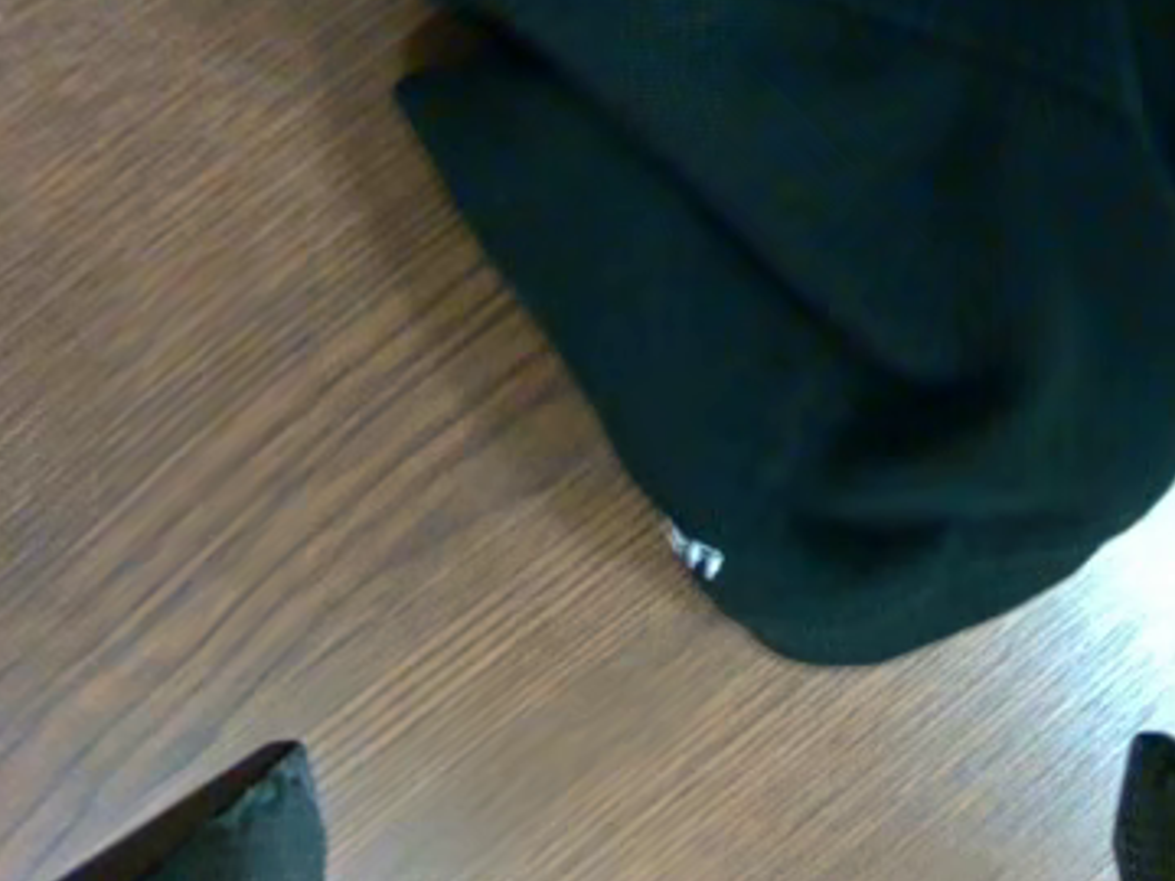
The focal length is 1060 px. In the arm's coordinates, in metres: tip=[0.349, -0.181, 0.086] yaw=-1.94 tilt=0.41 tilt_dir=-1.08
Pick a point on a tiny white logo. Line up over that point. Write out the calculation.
Tiny white logo: pixel (706, 562)
Where the gripper would land: (574, 527)
Error right in the picture ≈ 0.019 m
Error up in the picture ≈ -0.001 m
Picture right, in the arm's axes = (cos(yaw), sin(yaw)) = (cos(-1.94), sin(-1.94)) = (-0.361, -0.933)
Picture up, in the arm's axes = (-sin(yaw), cos(yaw)) = (0.933, -0.361)
Move = error right × picture right + error up × picture up = 0.019 × (-0.361, -0.933) + (-0.001) × (0.933, -0.361) = (-0.008, -0.017) m
Target = tip + move = (0.349, -0.181) + (-0.008, -0.017) = (0.341, -0.198) m
Length of the move = √((-0.008)² + (-0.017)²) = 0.019 m
Already lined up (within 0.02 m)? 0.019 < 0.02, so yes
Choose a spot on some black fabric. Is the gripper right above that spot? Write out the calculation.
Black fabric: pixel (873, 135)
Where the gripper would land: (574, 527)
Error right in the picture ≈ 0.040 m
Error up in the picture ≈ 0.066 m
Picture right, in the arm's axes = (cos(yaw), sin(yaw)) = (cos(-1.94), sin(-1.94)) = (-0.361, -0.933)
Picture up, in the arm's axes = (-sin(yaw), cos(yaw)) = (0.933, -0.361)
Move = error right × picture right + error up × picture up = 0.040 × (-0.361, -0.933) + 0.066 × (0.933, -0.361) = (0.047, -0.061) m
Target = tip + move = (0.349, -0.181) + (0.047, -0.061) = (0.396, -0.242) m
Length of the move = √(0.047² + (-0.061)²) = 0.077 m
Lined up (within 0.02 m)? 0.077 ≥ 0.02, so no
